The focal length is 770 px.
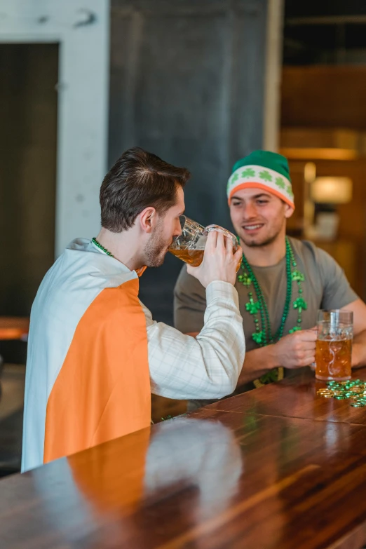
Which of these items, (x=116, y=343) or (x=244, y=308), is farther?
(x=244, y=308)

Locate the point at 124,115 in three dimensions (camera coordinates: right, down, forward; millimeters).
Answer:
(-369, -1004, 4824)

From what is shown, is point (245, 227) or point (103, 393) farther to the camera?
point (245, 227)

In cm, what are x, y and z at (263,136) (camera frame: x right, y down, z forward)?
(49, -84, 464)

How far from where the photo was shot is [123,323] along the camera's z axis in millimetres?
1644

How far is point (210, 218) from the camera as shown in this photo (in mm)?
4699

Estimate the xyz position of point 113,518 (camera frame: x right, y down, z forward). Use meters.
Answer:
(-0.09, 0.33, 1.03)

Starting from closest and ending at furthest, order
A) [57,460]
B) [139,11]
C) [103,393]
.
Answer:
[57,460] → [103,393] → [139,11]

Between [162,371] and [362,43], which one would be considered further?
[362,43]

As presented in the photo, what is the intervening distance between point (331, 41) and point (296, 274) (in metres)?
5.72

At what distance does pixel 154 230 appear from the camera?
1.84 m

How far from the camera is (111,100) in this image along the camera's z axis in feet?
15.8

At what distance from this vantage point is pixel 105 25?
5031mm

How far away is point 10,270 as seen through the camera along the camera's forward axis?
17.5 ft

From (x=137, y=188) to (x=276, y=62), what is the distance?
10.6 feet

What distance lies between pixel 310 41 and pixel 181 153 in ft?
11.2

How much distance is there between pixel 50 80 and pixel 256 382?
3.36 m

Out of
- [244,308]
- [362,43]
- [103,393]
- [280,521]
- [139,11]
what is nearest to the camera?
[280,521]

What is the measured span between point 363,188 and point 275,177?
731 centimetres

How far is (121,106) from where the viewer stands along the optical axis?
482 centimetres

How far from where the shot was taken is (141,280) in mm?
4840

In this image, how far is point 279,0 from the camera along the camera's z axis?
477cm

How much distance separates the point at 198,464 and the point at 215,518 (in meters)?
0.26
